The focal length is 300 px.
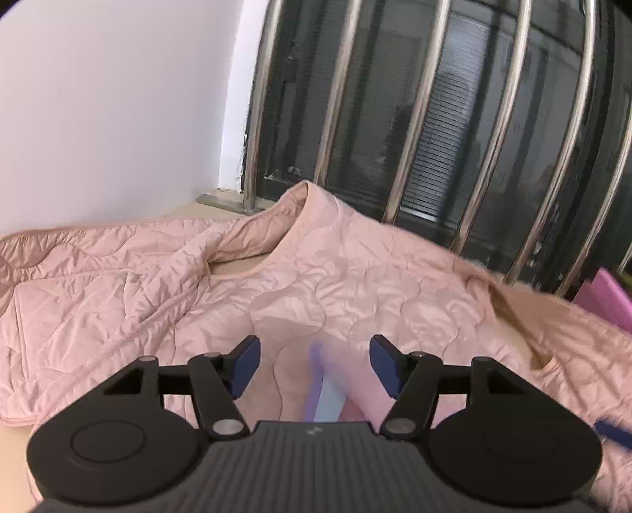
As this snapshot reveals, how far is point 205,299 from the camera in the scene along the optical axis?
32.1 cm

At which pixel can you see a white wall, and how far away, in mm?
(119, 111), 311 mm

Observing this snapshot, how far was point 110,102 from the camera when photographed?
0.29 m

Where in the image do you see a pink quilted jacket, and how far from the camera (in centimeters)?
(316,276), 39.5 centimeters

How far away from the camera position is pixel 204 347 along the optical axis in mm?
265

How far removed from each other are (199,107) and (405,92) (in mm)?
389

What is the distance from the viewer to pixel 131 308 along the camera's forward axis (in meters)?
0.25

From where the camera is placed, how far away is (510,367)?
0.30m

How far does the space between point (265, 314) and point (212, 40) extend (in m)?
0.52

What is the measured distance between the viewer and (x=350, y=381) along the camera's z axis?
10.59 inches

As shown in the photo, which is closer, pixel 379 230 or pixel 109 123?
pixel 109 123

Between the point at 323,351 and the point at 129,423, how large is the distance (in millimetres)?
252

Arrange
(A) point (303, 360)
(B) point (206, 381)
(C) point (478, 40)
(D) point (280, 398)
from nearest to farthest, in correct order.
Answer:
(B) point (206, 381), (D) point (280, 398), (A) point (303, 360), (C) point (478, 40)

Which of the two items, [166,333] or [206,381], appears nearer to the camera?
[206,381]

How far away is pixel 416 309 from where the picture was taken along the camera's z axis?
37.4 cm

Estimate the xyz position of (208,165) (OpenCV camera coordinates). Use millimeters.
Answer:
(-236, -228, 592)

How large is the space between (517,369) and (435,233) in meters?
0.30

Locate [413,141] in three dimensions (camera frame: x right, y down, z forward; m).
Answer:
(0.151, -0.197, 0.407)

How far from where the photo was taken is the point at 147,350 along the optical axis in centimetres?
23.2
